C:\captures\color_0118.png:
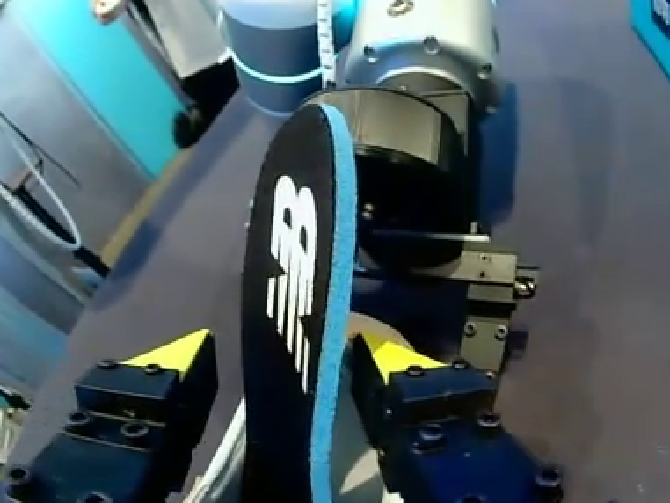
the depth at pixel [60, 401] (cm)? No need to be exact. 30
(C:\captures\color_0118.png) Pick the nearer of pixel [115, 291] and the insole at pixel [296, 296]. insole at pixel [296, 296]
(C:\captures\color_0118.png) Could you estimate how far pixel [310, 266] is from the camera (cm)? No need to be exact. 8
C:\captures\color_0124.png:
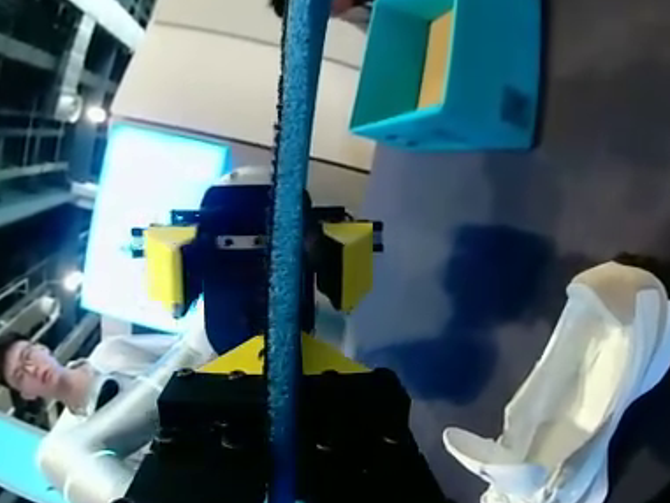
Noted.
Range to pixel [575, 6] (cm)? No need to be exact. 30
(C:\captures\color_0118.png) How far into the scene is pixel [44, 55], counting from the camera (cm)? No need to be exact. 148
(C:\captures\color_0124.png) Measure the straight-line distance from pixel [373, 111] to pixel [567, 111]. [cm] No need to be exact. 43
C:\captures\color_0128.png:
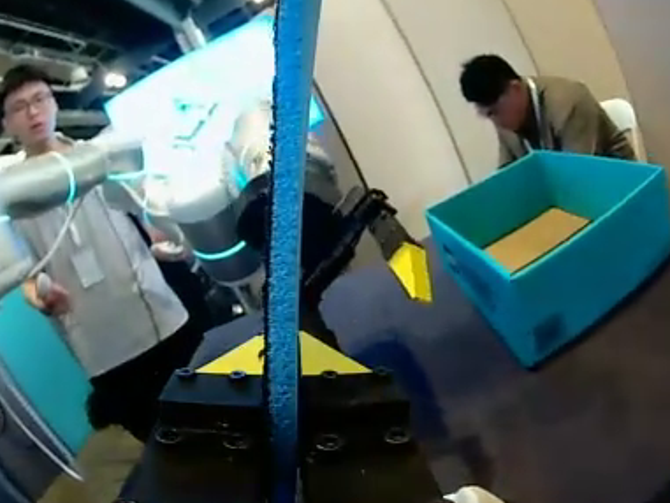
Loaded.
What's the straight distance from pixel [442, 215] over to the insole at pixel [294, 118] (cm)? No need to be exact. 70
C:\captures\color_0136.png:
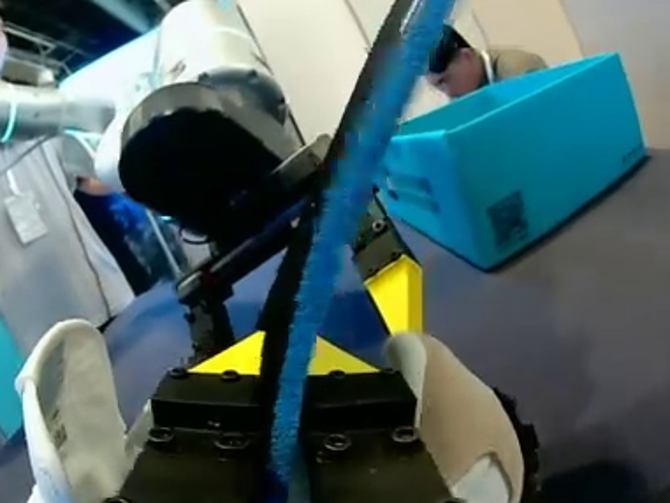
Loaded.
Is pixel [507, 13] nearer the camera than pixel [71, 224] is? Nope
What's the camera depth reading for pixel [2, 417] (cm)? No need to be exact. 147
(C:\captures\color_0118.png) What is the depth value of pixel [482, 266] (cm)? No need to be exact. 15
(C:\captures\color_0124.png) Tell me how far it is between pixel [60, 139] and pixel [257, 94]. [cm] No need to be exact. 517
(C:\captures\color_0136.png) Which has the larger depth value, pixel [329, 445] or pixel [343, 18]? pixel [343, 18]
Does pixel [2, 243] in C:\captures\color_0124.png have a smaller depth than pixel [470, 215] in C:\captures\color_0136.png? Nope
